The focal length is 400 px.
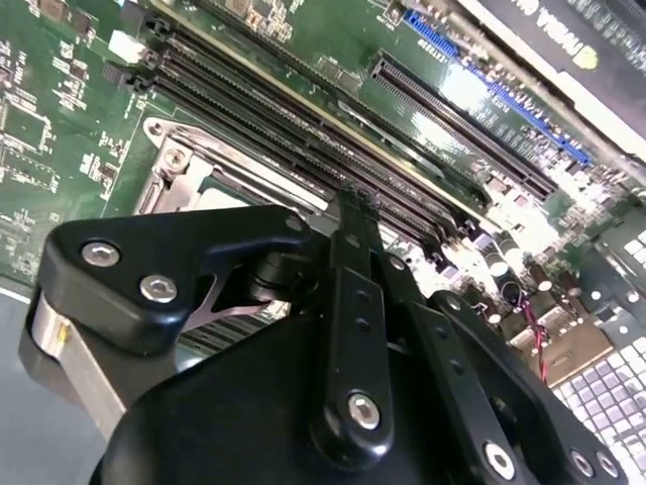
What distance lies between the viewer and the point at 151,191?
6.67 inches

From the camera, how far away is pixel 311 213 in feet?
0.580

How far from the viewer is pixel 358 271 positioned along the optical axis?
0.104 metres

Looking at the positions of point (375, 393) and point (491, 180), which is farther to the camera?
point (491, 180)

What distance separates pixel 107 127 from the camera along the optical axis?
159 mm

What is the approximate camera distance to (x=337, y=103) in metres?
0.133

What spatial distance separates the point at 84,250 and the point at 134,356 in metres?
0.021

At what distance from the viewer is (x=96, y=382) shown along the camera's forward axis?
0.066 meters

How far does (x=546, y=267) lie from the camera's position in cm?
19.4

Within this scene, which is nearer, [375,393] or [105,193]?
[375,393]

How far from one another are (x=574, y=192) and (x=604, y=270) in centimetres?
4.6

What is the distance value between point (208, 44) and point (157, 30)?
17 millimetres

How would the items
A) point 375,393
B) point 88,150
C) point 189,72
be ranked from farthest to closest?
point 88,150
point 189,72
point 375,393

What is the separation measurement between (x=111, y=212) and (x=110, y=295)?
13.2cm

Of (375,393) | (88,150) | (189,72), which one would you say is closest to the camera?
(375,393)

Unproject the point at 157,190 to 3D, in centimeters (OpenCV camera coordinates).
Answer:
(-6.9, -2.1, 16.8)

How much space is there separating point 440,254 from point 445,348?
93mm

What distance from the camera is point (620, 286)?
0.595ft

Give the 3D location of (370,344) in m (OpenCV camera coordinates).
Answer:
(0.010, 0.020, 0.078)

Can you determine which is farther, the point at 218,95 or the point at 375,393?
the point at 218,95

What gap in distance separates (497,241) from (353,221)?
9.1 cm

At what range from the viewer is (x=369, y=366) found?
0.236ft

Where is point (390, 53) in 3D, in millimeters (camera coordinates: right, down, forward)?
(24, -66, 141)
